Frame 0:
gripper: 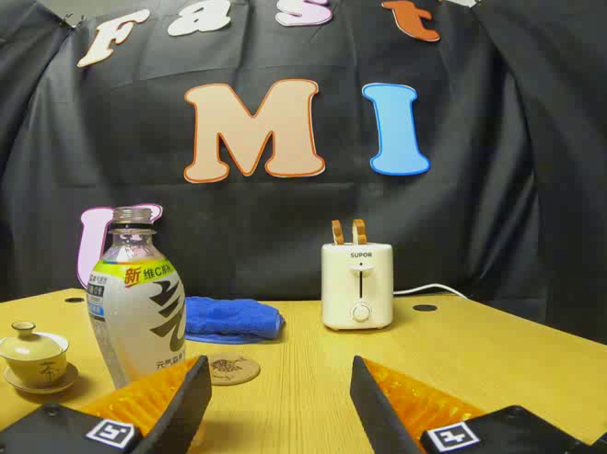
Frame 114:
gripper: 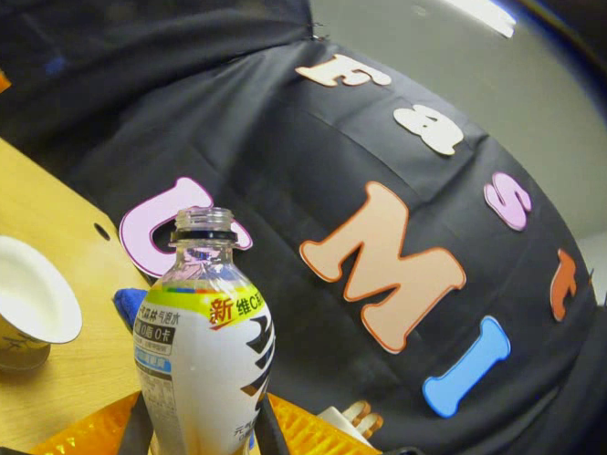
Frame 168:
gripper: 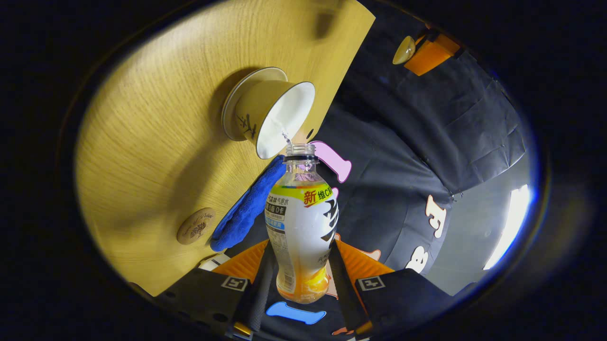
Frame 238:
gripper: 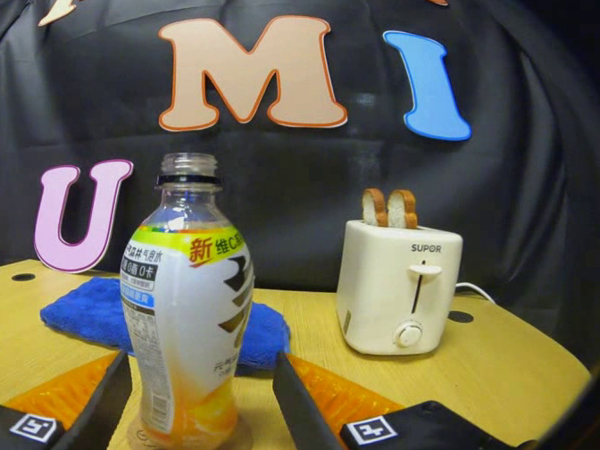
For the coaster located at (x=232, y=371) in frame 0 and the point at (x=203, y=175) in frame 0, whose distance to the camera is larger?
The point at (x=203, y=175) in frame 0.
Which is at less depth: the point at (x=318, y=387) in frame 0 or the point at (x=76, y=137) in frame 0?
The point at (x=318, y=387) in frame 0.
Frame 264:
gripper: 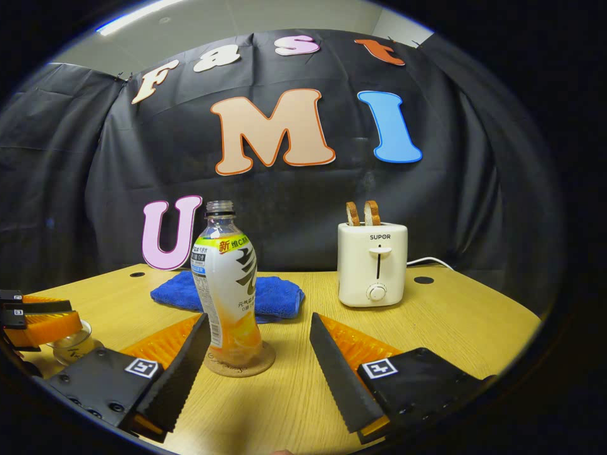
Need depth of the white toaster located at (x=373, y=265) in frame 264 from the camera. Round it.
~11 in.
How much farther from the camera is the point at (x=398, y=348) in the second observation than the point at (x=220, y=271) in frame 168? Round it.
18 in.
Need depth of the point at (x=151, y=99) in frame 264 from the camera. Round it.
~21 in.
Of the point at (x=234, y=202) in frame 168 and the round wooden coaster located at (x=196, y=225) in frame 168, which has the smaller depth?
The round wooden coaster located at (x=196, y=225) in frame 168.
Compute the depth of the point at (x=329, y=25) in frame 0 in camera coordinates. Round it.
~26 in.
